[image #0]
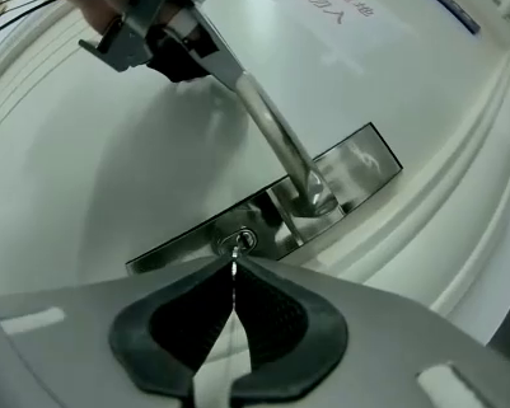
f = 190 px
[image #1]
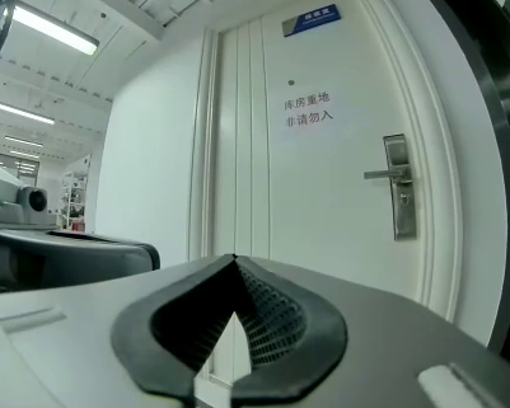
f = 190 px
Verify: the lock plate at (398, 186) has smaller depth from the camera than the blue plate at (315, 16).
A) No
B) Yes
B
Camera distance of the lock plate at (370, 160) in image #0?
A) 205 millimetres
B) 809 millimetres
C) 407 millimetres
A
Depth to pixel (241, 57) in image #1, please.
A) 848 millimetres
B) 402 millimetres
A
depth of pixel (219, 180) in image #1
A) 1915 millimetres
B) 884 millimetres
B
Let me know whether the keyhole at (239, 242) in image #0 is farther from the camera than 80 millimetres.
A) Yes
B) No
A
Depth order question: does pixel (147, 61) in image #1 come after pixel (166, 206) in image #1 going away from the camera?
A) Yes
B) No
A
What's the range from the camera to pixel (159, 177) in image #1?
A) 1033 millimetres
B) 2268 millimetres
A
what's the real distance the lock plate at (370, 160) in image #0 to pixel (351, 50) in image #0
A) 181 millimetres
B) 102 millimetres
A
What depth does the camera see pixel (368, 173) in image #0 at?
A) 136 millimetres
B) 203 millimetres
B
